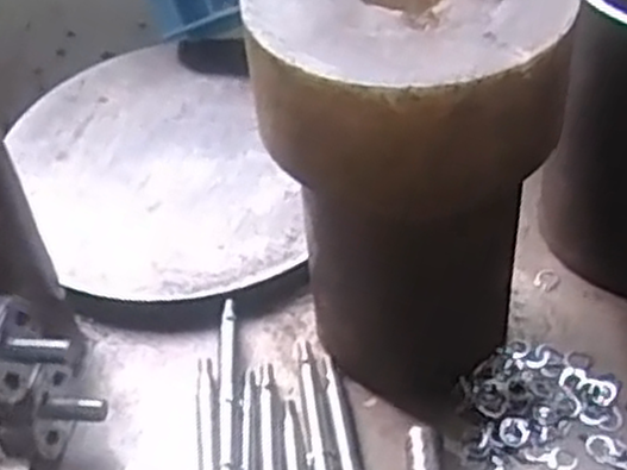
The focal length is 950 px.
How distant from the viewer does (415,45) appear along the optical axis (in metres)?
0.384

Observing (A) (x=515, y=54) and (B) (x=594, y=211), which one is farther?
(B) (x=594, y=211)

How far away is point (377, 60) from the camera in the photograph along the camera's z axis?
380 mm

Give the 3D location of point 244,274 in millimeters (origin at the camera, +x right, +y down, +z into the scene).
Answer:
(-41, 23, 568)

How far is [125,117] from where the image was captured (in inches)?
27.19

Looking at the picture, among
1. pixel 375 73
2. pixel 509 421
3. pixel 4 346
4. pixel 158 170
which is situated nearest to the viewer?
pixel 375 73

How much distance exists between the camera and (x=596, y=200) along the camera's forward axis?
55.1 centimetres

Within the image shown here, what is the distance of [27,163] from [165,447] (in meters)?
0.239

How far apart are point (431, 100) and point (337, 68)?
0.129 feet

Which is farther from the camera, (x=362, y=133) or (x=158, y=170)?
(x=158, y=170)

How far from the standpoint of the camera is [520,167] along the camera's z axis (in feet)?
1.398

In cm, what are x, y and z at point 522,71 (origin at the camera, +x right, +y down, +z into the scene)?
(8.3, -6.5, 37.4)

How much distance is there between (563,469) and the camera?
1.594 feet

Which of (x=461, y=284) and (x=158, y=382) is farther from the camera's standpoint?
(x=158, y=382)

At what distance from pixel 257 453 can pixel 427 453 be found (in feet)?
0.287

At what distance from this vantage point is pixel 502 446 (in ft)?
1.629

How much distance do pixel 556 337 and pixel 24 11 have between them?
2.454 feet

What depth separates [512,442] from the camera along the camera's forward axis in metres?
0.498

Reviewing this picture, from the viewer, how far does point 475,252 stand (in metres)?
0.468

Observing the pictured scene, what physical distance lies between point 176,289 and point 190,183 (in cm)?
9.5

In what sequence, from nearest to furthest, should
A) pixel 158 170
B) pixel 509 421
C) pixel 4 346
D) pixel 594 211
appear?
pixel 4 346
pixel 509 421
pixel 594 211
pixel 158 170

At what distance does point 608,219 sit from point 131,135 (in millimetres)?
331

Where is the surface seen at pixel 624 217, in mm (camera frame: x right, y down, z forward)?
(182, -10, 547)
